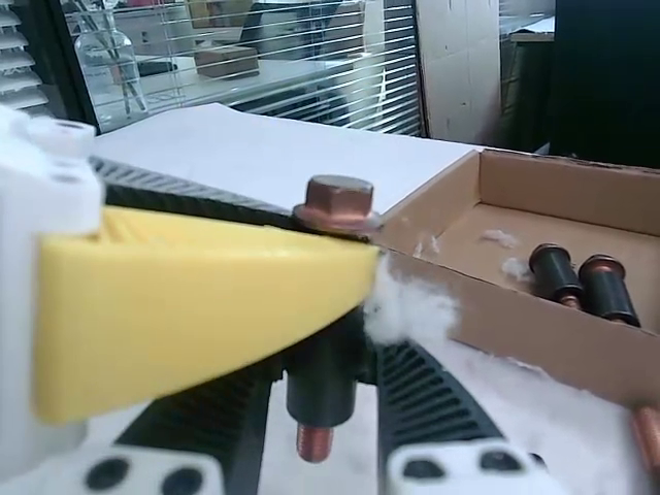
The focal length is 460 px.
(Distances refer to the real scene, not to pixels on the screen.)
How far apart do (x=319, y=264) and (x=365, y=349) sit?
38mm

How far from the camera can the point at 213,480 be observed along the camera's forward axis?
2.88 inches

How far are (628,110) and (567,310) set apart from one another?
1.701 feet

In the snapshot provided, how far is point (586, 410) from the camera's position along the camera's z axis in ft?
0.613

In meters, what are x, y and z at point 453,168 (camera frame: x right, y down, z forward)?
(0.078, -0.054, 0.317)

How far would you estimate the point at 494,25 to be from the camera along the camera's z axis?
134.6 centimetres

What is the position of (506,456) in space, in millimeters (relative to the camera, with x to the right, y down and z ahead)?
(28, 35, 79)

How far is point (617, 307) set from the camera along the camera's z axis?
8.18 inches

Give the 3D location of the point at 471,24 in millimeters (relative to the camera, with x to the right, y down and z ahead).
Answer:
(355, -599, 1249)

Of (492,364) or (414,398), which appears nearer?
(414,398)

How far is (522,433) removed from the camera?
18.0 centimetres

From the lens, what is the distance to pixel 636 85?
1.828ft

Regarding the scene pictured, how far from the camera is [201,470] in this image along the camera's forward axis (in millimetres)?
74

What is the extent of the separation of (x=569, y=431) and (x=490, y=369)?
0.132 feet

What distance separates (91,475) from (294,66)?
1151 mm

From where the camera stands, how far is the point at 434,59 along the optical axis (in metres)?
1.162

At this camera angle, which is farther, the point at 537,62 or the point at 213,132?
the point at 537,62

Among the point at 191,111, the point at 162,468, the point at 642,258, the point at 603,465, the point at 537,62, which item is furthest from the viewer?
the point at 537,62

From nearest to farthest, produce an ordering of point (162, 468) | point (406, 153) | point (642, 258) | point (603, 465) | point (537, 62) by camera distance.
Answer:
point (162, 468)
point (603, 465)
point (642, 258)
point (406, 153)
point (537, 62)

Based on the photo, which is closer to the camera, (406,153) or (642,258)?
(642,258)

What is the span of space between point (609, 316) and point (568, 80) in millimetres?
510

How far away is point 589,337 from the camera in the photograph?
0.180m

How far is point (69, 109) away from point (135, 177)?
0.625 m
